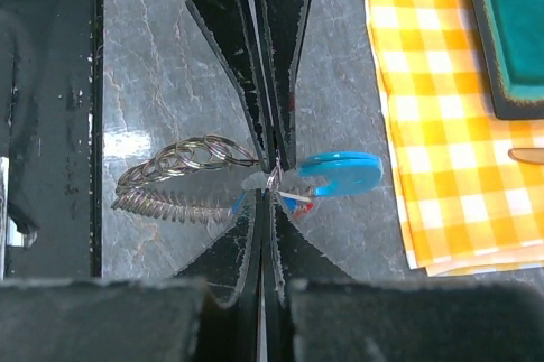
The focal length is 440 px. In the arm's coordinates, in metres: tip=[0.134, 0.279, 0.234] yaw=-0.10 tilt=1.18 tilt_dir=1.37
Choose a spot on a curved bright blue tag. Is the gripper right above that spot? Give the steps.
Curved bright blue tag: pixel (352, 174)
Going straight down, the gripper lands at: (202, 248)
Offset right in the picture ≈ 0.045 m
Offset up in the picture ≈ 0.019 m
Picture right, in the arm's axes = (cos(yaw), sin(yaw)) = (cos(-0.10), sin(-0.10)) = (0.995, -0.100)
Picture up, in the arm's axes = (-sin(yaw), cos(yaw)) = (0.100, 0.995)
Move = offset right × picture right + offset up × picture up = 0.045 × (0.995, -0.100) + 0.019 × (0.100, 0.995) = (0.047, 0.014) m
Goal = tip + move = (0.134, 0.279) + (0.047, 0.014) = (0.181, 0.293) m
Length of the move = √(0.047² + 0.014²) = 0.049 m
Lined up (within 0.02 m)? 0.049 ≥ 0.02, so no
